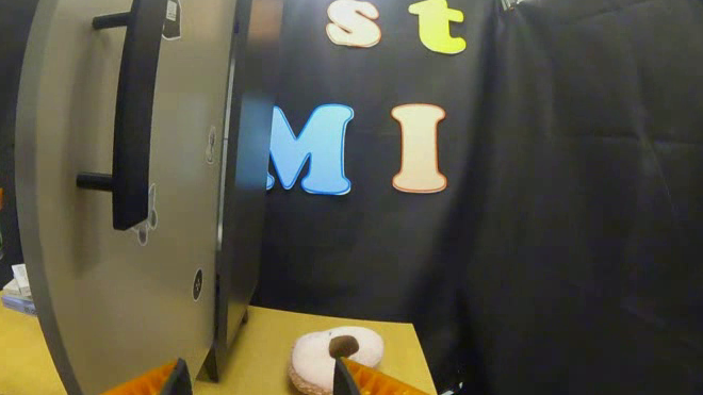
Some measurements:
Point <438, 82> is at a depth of 98.7 cm.
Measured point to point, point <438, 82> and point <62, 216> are 104.9 cm apart.
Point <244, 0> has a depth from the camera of 41.2 cm.
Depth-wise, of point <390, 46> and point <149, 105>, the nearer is point <149, 105>.
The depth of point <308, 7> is 99.8 cm.
